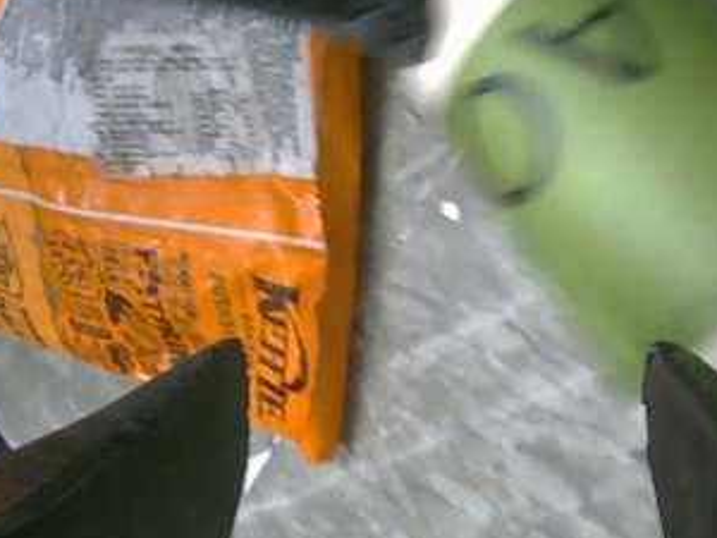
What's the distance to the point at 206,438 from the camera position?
12.8 cm.
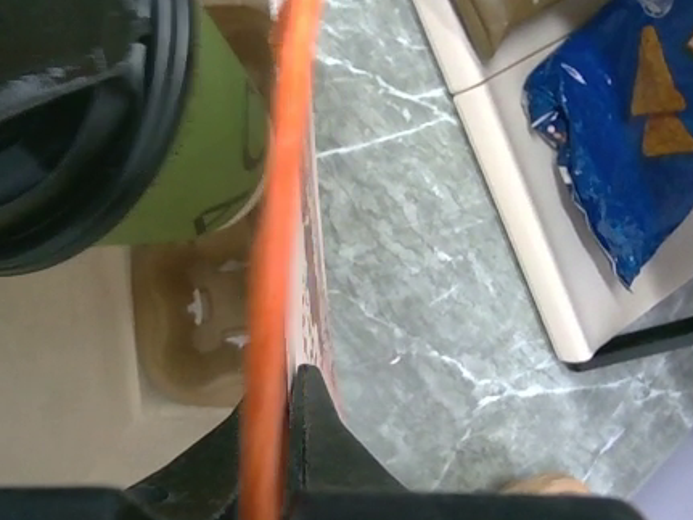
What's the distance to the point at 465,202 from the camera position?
48.1 cm.
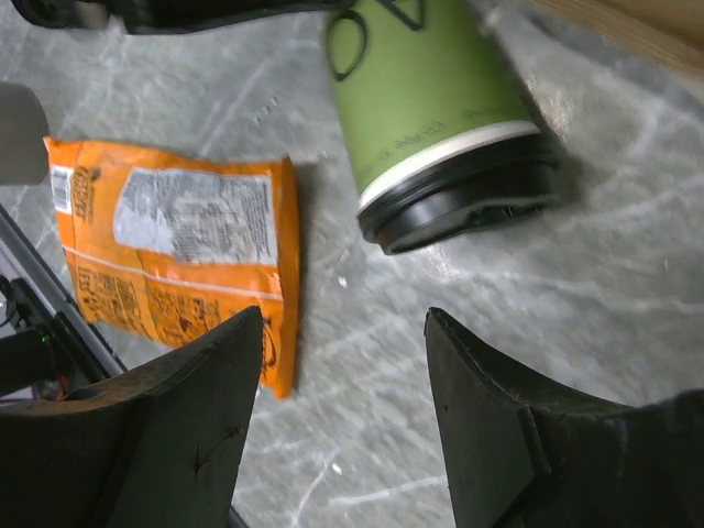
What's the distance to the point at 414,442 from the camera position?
27.8 cm.
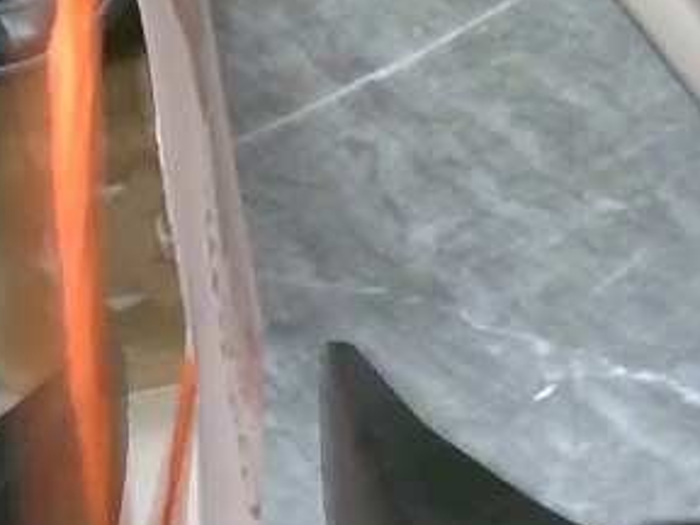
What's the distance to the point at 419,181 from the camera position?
40.7 cm.
